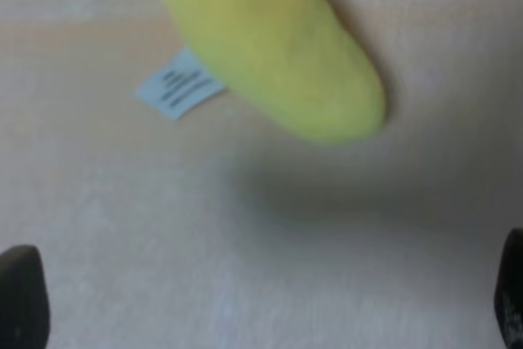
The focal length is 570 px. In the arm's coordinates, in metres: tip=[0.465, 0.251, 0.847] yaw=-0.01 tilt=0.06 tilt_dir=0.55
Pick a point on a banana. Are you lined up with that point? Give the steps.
Banana: pixel (249, 9)
Spot straight below the gripper: (242, 118)
Error right in the picture ~ 0.002 m
Error up in the picture ~ 0.047 m
Picture right, in the arm's axes = (cos(yaw), sin(yaw)) = (cos(-0.01), sin(-0.01)) = (1.000, -0.010)
Picture up, in the arm's axes = (-sin(yaw), cos(yaw)) = (0.010, 1.000)
Move = error right * picture right + error up * picture up = 0.002 * (1.000, -0.010) + 0.047 * (0.010, 1.000) = (0.002, 0.047) m
New position = tip + move = (0.465, 0.251) + (0.002, 0.047) = (0.467, 0.298) m
Distance to move = sqrt(0.002**2 + 0.047**2) = 0.047 m
Lined up (within 0.02 m)? 0.047 >= 0.02, so no
